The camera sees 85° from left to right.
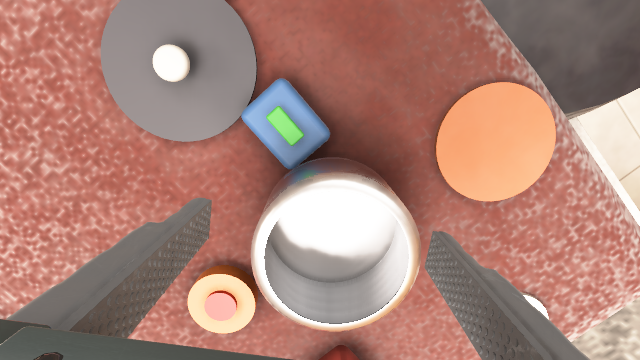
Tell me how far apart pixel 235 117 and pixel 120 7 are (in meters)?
0.115

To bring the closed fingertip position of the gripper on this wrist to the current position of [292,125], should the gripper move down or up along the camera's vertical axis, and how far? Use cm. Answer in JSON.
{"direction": "up", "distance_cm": 7.3}

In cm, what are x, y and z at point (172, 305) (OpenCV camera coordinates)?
(-13.9, 11.8, 32.9)

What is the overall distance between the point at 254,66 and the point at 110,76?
0.371 feet

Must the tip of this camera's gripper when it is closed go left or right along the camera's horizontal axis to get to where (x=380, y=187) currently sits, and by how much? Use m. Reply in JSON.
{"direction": "right", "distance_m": 0.040}

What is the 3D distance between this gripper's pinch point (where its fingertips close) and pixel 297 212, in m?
0.101

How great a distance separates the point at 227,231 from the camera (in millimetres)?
312

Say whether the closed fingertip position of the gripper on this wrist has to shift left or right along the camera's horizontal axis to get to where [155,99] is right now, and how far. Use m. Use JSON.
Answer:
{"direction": "left", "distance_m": 0.131}

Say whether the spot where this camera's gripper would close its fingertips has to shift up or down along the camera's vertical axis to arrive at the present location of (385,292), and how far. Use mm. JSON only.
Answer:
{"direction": "down", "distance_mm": 57}

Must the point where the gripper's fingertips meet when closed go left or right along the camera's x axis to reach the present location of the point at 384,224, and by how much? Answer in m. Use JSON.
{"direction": "right", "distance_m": 0.057}

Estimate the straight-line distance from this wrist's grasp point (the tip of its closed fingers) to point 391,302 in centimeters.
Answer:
8.8

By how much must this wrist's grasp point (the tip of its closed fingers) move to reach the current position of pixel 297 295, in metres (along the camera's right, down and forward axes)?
(-0.019, 0.063, 0.081)

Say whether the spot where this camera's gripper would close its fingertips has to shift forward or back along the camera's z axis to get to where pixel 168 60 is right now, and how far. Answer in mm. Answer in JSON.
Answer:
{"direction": "forward", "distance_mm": 47}

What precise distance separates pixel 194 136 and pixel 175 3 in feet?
0.327

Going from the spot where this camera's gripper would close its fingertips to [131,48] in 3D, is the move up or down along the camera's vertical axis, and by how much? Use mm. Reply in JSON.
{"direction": "up", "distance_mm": 133}

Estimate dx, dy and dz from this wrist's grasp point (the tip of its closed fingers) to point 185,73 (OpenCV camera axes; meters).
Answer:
(-0.099, -0.110, 0.052)

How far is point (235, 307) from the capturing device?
30.8 centimetres

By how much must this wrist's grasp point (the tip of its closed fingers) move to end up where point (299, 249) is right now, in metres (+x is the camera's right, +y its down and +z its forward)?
(-0.019, 0.030, 0.108)

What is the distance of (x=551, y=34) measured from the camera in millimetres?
289

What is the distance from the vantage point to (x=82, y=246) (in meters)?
0.313
